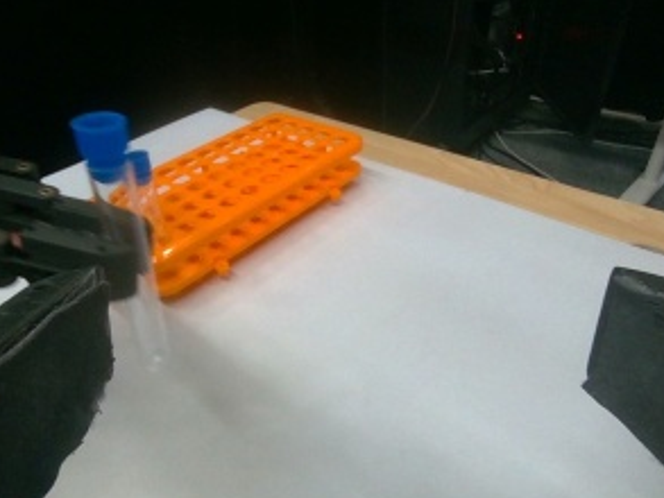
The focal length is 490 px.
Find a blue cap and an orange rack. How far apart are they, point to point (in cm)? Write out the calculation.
Blue cap: pixel (100, 132), depth ≈ 15.5 cm
Orange rack: pixel (248, 182), depth ≈ 41.4 cm
Difference in the image plane ≈ 3.1 cm
Depth difference = 41.4 - 15.5 = 25.9 cm
Distance = sqrt(difference in the image plane^2 + depth difference^2) = sqrt(3.1^2 + 25.9^2) = 26.1 cm
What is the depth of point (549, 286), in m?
0.348
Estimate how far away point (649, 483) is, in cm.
23.5
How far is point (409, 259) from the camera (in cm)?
38.7
